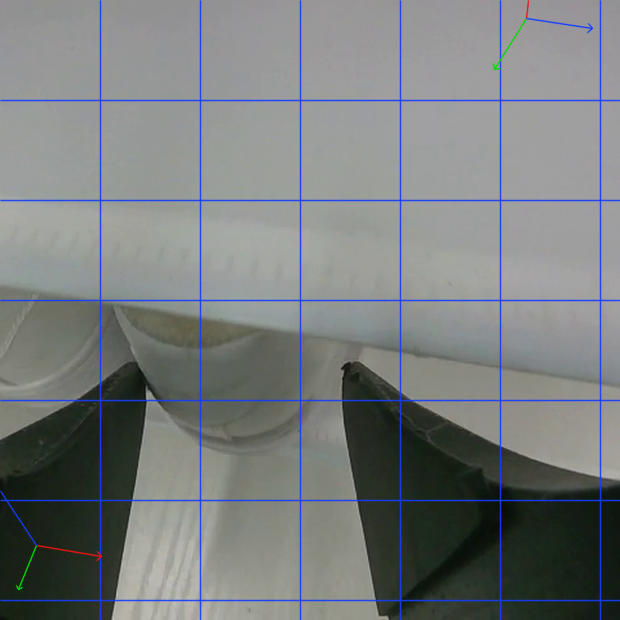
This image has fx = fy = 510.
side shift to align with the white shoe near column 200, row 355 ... 0.008 m to the left
